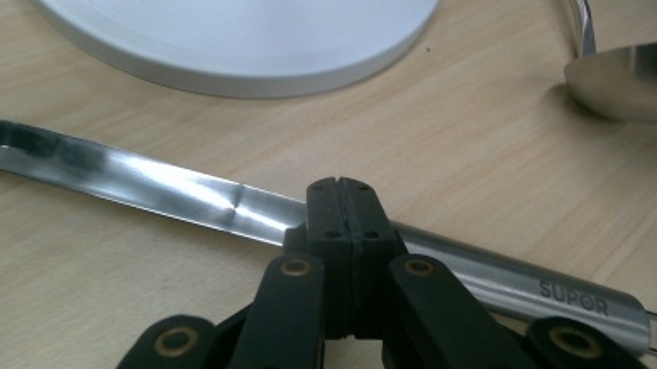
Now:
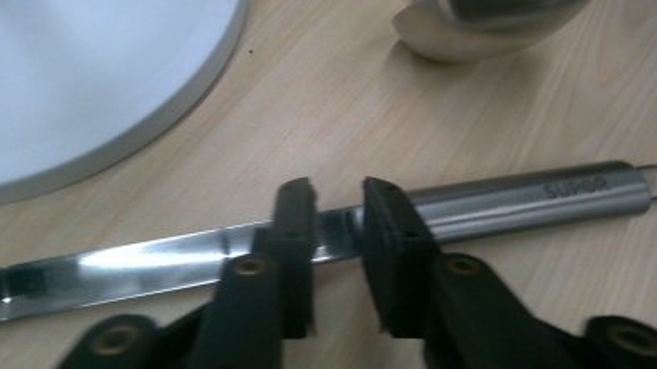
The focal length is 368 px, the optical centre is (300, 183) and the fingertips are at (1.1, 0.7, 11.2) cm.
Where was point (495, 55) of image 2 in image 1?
[645, 121]
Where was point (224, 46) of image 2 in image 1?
[411, 38]
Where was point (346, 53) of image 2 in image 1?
[508, 79]
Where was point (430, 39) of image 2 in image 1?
[605, 88]
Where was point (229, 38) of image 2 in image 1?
[417, 32]
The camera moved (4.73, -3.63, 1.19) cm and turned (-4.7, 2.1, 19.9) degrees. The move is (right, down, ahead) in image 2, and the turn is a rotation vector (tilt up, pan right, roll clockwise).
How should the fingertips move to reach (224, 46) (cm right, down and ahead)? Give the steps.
In image 1: (411, 38)
Lens distortion: small
Corrected for the turn = (411, 38) rotated by (4.7, -2.1, -19.9) degrees = (338, -25)
Shift in x = 338 - 224 = 114 px
Pixels from centre = 338 - 300 = 38 px
Depth = (focal length · move right - pixels from centre · move ahead) / shift = (368 · 4.73 - 38 · 1.19) / 114 = (1740.64 - 45.22) / 114 = 1695.42 / 114 = 14.9 cm
Right of the camera = (x - centre x) · depth / focal length = (224 - 300) · 14.9 / 368 = -3.1 cm
Down from the camera = (y - centre y) · depth / focal length = (46 - 183) · 14.9 / 368 = -5.5 cm
From the fingertips = (right, down, depth) - fingertips = (-3.1, -5.5, 14.9) - (1.1, 0.7, 11.2) = (-4.2, -6.2, 3.7) cm
If I closed now, would that point be between the fingertips? no
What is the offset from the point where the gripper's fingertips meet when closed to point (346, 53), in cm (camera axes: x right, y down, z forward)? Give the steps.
In image 1: (508, 79)
Lens distortion: small
Corrected for the turn = (508, 79) rotated by (4.7, -2.1, -19.9) degrees = (444, -16)
Shift in x = 444 - 346 = 98 px
Pixels from centre = 444 - 300 = 144 px
Depth = (focal length · move right - pixels from centre · move ahead) / shift = (368 · 4.73 - 144 · 1.19) / 98 = (1740.64 - 171.36) / 98 = 1569.28 / 98 = 16.0 cm
Right of the camera = (x - centre x) · depth / focal length = (346 - 300) · 16.0 / 368 = 2.0 cm
Down from the camera = (y - centre y) · depth / focal length = (53 - 183) · 16.0 / 368 = -5.7 cm
From the fingertips = (right, down, depth) - fingertips = (2.0, -5.7, 16.0) - (1.1, 0.7, 11.2) = (0.9, -6.4, 4.8) cm
If I closed now, would that point be between the fingertips? no
